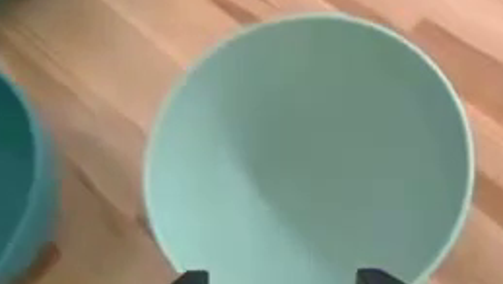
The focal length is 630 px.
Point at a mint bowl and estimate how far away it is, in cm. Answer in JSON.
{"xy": [305, 168], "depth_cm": 35.2}
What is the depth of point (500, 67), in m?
0.361
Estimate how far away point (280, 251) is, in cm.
33.5
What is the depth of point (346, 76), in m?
0.326
